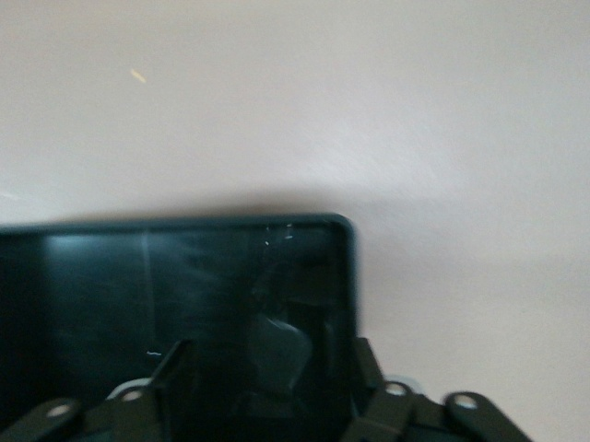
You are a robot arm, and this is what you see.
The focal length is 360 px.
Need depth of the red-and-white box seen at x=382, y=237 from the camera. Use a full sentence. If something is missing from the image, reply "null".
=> null
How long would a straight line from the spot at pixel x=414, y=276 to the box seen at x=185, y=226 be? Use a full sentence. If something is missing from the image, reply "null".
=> The box seen at x=185, y=226 lies at a distance from the spot at pixel x=414, y=276 of about 7.1 in.
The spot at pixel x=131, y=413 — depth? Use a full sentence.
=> From the viewpoint of this photo, the spot at pixel x=131, y=413 is 3.9 in away.
